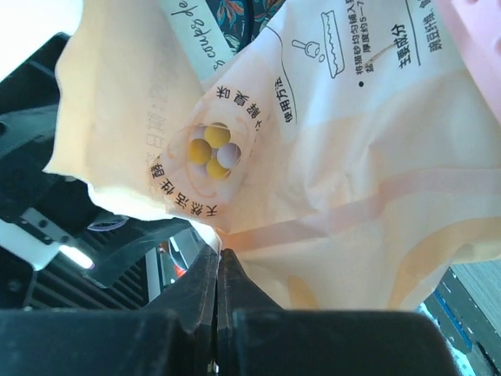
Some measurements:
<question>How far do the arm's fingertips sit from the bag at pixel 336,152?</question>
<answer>About 68 mm.</answer>
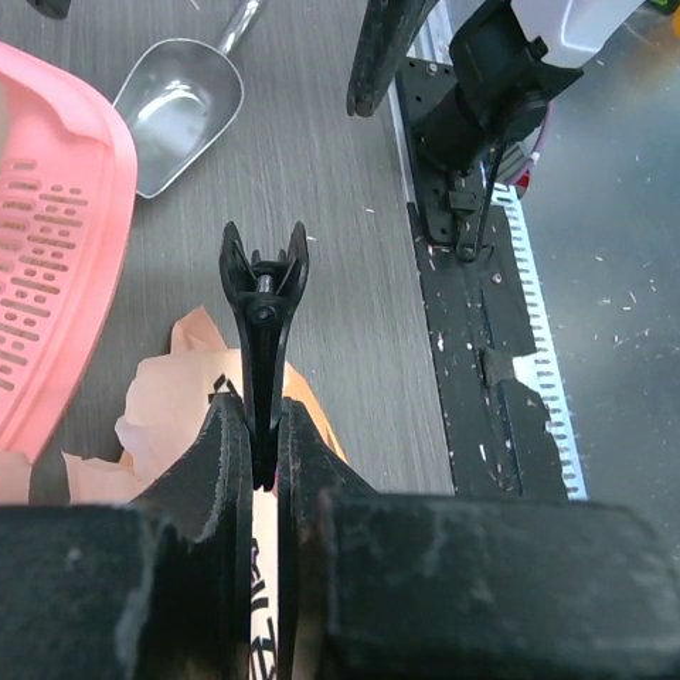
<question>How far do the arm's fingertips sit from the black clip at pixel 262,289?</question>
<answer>About 33 mm.</answer>
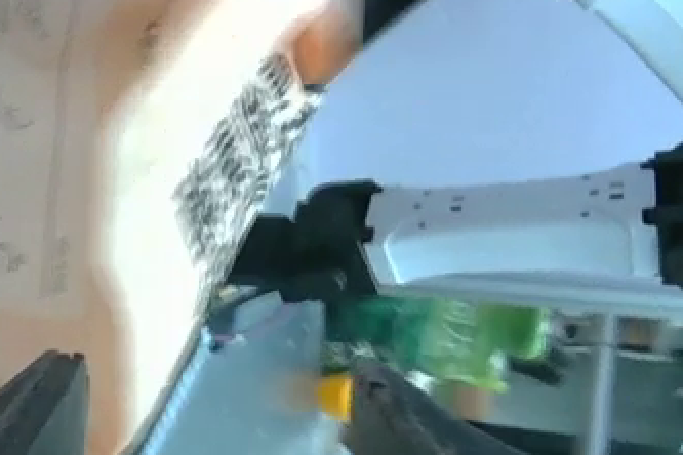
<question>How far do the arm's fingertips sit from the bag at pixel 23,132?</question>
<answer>About 89 mm.</answer>
